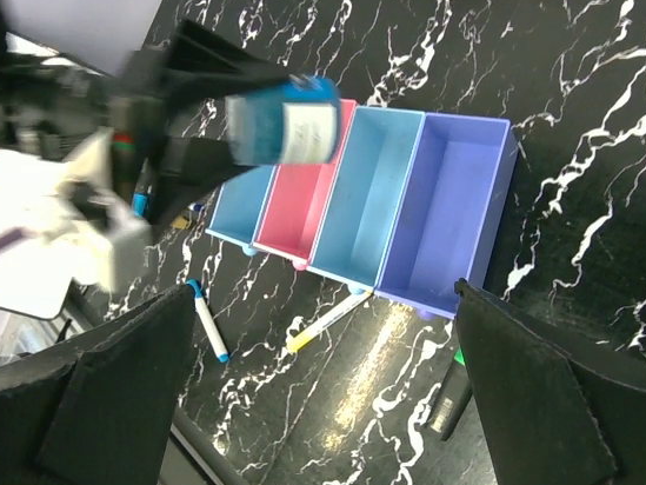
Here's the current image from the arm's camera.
What's the range from the camera to the spot at (x=330, y=351)?
[A] 38.6 inches [B] 19.9 inches [C] 10.3 inches [D] 5.3 inches
B
How far off is the spot at (x=360, y=313) from whoever took this picture?
[A] 19.4 inches [B] 39.3 inches [C] 27.6 inches
A
Estimate the distance from the camera to the spot at (x=199, y=384).
[A] 14.8 inches [B] 23.8 inches
B
How far off is the spot at (x=165, y=238) from the spot at (x=199, y=384)?
[A] 4.0 inches [B] 8.6 inches
B
Guess how far the spot at (x=307, y=148) is from the lens.
[A] 28.0 inches [B] 5.8 inches [C] 61.3 inches [D] 12.8 inches
D
Depth reading at the spot at (x=148, y=413)?
[A] 4.5 inches [B] 8.5 inches
A
